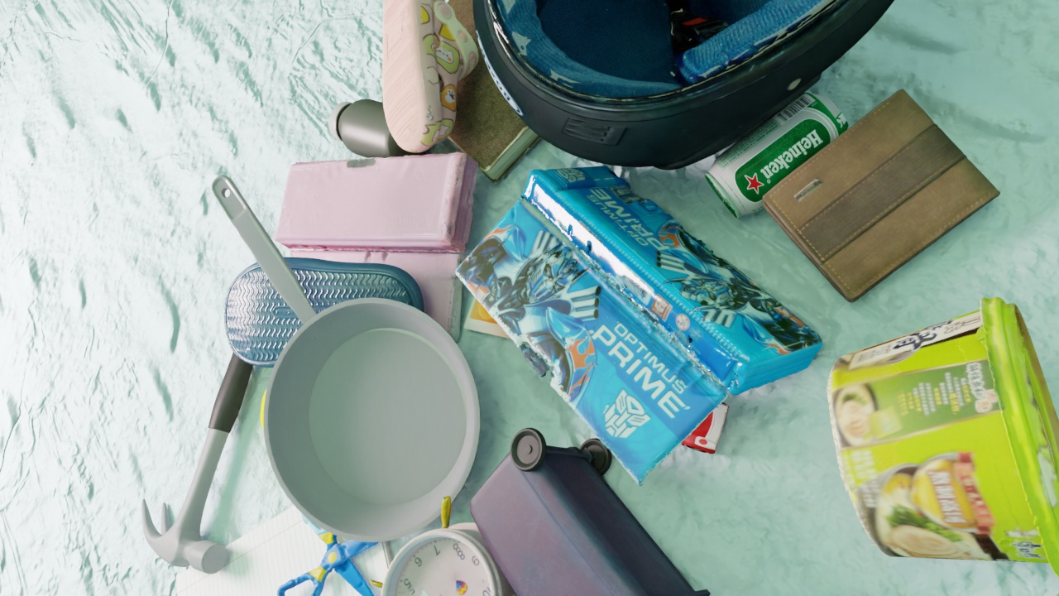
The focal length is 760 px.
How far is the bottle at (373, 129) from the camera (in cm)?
78.9
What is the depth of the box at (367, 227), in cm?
73.9
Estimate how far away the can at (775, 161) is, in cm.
57.1
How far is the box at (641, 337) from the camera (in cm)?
55.7
